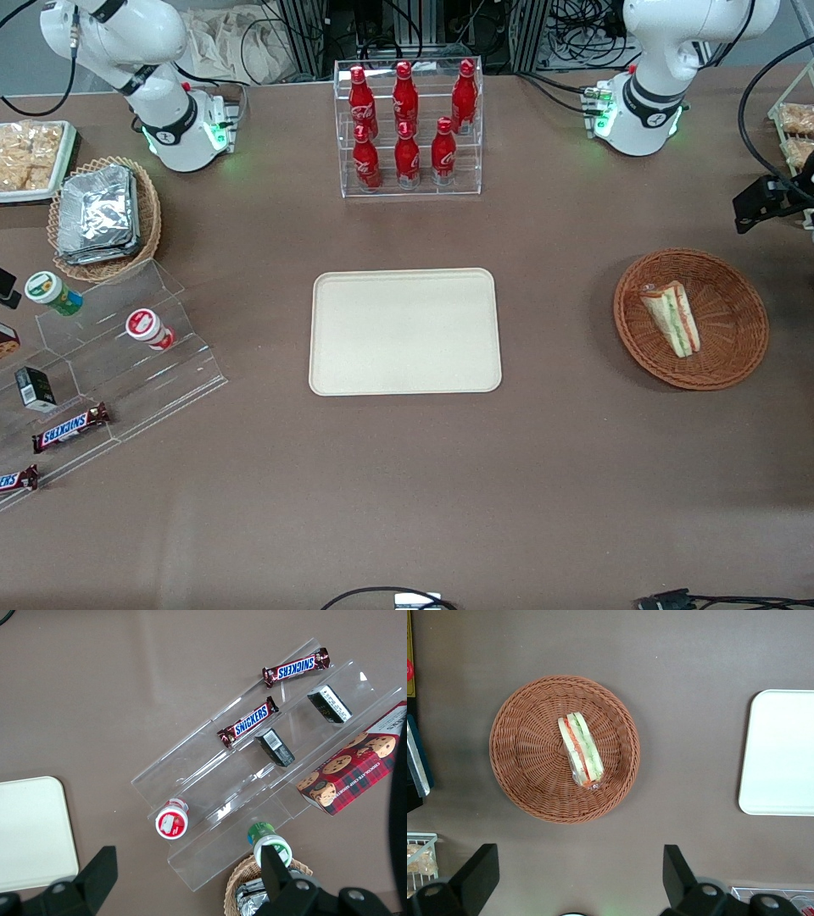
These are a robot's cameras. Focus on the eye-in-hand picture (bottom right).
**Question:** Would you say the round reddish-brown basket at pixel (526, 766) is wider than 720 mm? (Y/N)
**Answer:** N

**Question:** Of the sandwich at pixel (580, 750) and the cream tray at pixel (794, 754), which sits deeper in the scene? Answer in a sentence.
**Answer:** Measured from the camera, the farther of the sandwich at pixel (580, 750) and the cream tray at pixel (794, 754) is the cream tray.

